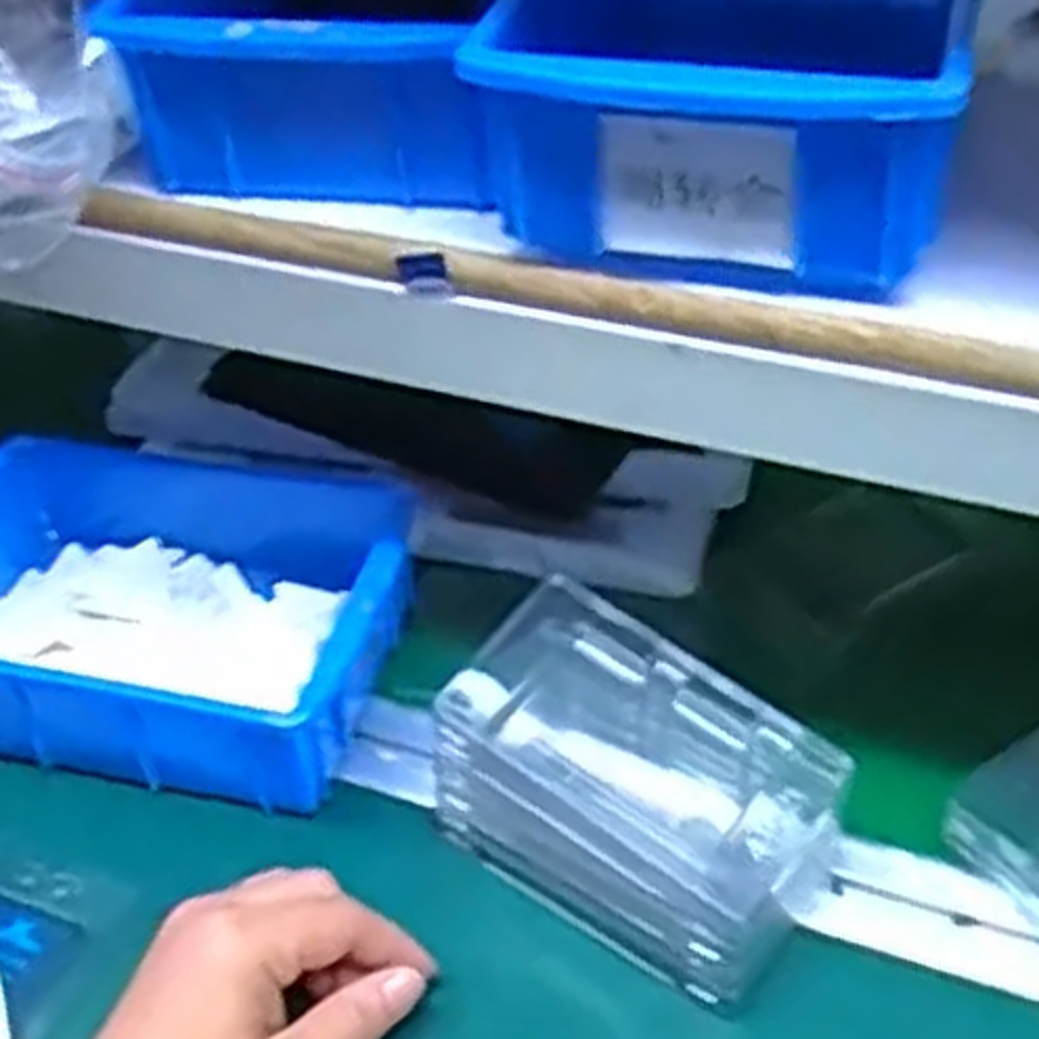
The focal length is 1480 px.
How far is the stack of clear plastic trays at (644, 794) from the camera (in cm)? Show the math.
Edges: (451, 678), (807, 907)
Actual size: about 15.2 cm
Size in the image = sqrt((807 - 451)^2 + (907 - 678)^2) = 423 px
Distance from the camera = focal length * actual size / size in the image = 1480 * 15.2 / 423 = 53.2 cm
